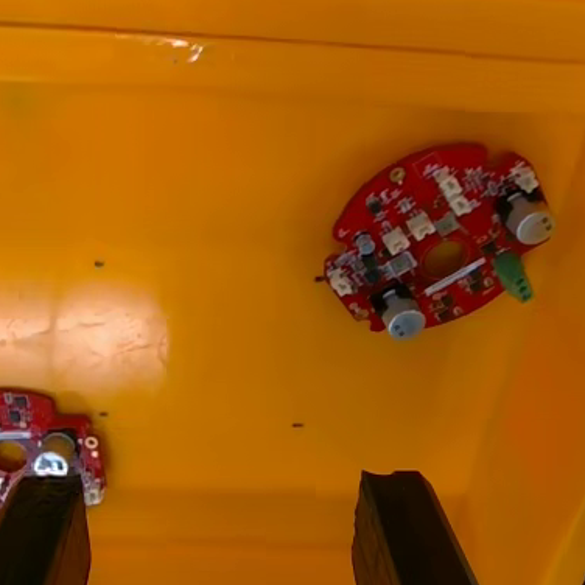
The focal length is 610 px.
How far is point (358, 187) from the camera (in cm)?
24.6
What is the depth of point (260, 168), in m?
0.242
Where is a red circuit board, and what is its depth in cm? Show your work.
Pixel: (397, 204)
Opposite edges: (341, 298), (533, 171)
Size in the image = √((533 - 341)² + (298 - 171)²) = 230 px
Real size ≈ 9.0 cm
Distance from the camera = focal length · real size / size in the image = 610 · 9.0 / 230 = 23.9 cm
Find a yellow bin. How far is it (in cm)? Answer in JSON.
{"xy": [125, 66], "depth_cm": 16.0}
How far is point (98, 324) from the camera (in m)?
0.273
